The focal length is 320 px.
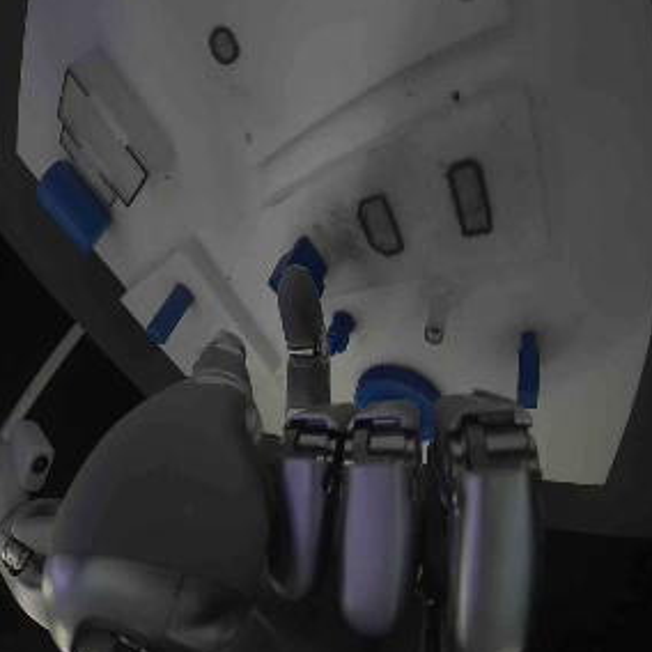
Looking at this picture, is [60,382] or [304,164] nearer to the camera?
[304,164]

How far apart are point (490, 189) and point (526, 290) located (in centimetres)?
4.6

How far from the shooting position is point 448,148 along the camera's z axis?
3.79 inches

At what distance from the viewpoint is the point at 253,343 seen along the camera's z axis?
0.723 feet

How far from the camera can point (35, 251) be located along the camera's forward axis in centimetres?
33.7

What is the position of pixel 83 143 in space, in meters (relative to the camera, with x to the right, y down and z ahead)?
(-0.135, -0.092, 0.136)

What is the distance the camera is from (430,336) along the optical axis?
5.58 inches

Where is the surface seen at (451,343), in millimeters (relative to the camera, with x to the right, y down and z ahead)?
(66, 6, 160)

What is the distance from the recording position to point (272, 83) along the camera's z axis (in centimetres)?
10.3

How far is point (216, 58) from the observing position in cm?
10.1

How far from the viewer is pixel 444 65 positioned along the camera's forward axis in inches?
3.45

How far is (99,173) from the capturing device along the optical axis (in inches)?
6.00

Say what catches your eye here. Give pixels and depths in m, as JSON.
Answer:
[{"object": "short blue peg", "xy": [526, 366], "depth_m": 0.124}]

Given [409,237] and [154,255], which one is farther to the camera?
[154,255]

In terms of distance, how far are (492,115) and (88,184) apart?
9.65 inches

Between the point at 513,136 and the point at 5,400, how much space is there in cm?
155.4

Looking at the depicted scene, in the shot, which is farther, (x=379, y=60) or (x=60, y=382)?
(x=60, y=382)

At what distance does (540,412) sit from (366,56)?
16.3 centimetres
